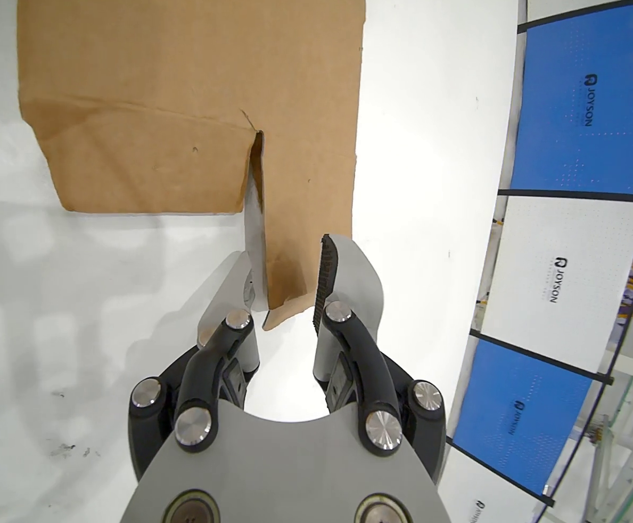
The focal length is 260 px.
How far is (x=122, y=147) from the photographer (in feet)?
0.291

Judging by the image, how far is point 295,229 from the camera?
0.145 meters

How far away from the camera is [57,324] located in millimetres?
88

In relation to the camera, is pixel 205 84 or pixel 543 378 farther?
pixel 543 378

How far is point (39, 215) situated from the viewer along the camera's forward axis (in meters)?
0.079

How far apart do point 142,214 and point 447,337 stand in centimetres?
40.0

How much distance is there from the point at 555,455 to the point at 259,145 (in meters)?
3.630

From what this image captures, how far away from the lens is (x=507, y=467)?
2.629 metres

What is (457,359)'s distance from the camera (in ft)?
1.423

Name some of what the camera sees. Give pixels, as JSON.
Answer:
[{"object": "carton", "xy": [186, 58]}]

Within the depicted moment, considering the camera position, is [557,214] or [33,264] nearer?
[33,264]

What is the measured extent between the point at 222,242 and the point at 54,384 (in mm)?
85

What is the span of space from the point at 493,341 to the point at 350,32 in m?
3.206

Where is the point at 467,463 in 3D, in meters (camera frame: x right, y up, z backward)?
(1.691, -2.287, -2.926)

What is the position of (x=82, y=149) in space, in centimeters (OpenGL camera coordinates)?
(-8.2, 3.9, -8.1)

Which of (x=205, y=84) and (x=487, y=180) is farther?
(x=487, y=180)

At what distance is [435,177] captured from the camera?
0.867ft

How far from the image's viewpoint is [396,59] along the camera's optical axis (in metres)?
0.190
